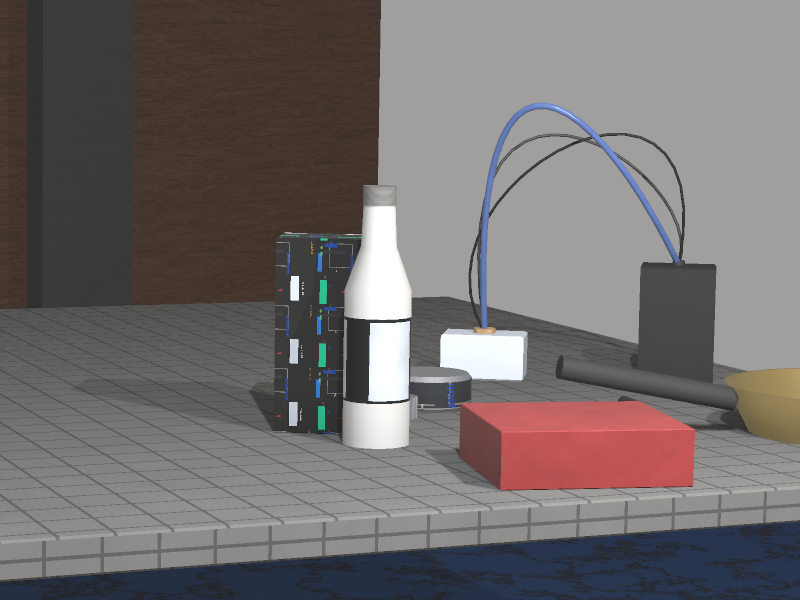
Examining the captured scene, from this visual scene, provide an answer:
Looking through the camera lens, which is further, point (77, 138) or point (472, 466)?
point (77, 138)

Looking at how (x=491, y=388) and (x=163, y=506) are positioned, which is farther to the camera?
(x=491, y=388)

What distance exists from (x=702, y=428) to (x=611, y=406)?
8.72 inches

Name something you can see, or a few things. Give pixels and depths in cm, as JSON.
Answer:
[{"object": "bottle", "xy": [377, 332], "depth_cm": 208.2}, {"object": "can", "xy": [440, 388], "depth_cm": 229.9}]

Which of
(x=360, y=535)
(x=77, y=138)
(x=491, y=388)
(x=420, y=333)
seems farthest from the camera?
(x=77, y=138)

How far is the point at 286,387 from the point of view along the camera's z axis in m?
2.165

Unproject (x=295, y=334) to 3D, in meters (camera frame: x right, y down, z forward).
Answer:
(-0.095, 0.031, 2.160)

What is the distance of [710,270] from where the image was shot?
8.171 feet

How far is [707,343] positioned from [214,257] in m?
3.928

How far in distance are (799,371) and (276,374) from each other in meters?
0.536

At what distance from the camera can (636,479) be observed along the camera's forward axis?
192.7 cm

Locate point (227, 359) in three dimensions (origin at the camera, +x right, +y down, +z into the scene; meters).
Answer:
(-0.194, 0.067, 2.665)

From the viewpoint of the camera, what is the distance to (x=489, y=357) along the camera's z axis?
8.300 feet

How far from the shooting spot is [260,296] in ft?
21.611

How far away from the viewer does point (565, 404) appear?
2052 mm

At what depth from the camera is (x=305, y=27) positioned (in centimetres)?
673.3

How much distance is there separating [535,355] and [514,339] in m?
0.227

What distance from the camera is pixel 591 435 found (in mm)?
1916
